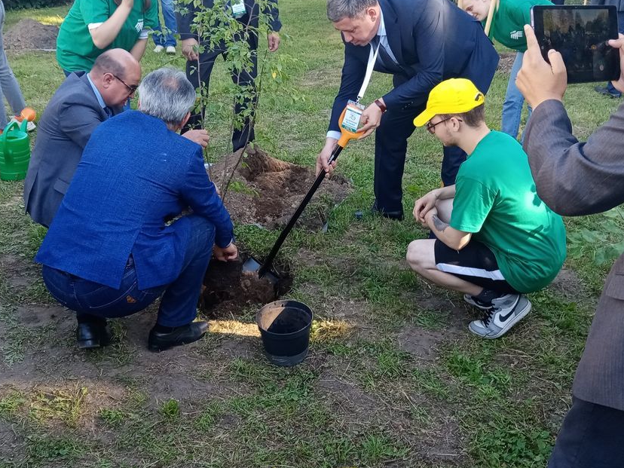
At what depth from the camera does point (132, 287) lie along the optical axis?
3.15 m

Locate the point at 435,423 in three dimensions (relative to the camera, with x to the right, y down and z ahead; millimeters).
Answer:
(571, 883, 3108)

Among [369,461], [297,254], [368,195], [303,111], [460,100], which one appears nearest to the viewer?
[369,461]

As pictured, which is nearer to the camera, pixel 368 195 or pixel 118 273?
pixel 118 273

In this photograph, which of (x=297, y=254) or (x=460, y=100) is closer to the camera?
(x=460, y=100)

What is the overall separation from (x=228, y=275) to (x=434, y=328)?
1.26m

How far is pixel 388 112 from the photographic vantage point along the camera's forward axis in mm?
4670

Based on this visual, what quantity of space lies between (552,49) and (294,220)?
7.39 feet

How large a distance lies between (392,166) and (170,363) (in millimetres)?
2262

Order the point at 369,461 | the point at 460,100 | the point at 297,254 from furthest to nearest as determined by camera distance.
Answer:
the point at 297,254, the point at 460,100, the point at 369,461

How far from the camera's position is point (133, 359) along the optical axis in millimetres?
3475

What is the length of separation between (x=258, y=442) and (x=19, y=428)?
1.09 metres

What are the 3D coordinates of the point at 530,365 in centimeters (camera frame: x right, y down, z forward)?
(114, 69, 353)

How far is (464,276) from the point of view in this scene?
12.1 ft

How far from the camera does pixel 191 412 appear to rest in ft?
10.2

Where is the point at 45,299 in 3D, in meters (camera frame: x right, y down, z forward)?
(-1.62, 0.40, 3.99)

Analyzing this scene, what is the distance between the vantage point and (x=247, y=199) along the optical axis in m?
5.10

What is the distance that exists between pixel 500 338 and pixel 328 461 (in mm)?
1364

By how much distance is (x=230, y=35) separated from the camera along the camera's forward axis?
3.89m

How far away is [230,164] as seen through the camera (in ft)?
17.2

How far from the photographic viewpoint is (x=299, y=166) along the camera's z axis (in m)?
5.71

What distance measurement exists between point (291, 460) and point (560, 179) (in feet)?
5.94
